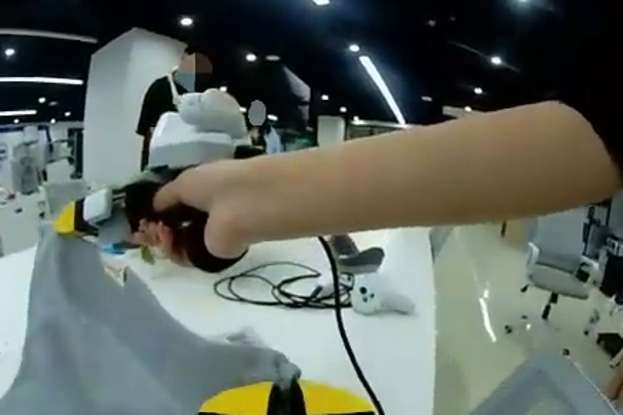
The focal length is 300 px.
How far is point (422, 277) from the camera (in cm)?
80.4
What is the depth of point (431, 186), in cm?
14.6
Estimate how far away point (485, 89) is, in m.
4.055
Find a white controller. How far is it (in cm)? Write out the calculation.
Location: (375, 297)
Opposite edges: (351, 294), (404, 294)
Apparent size = 404 - 351 = 53 px
True size: about 10.9 cm
Depth = focal length * true size / apparent size = 300 * 10.9 / 53 = 61.7 cm
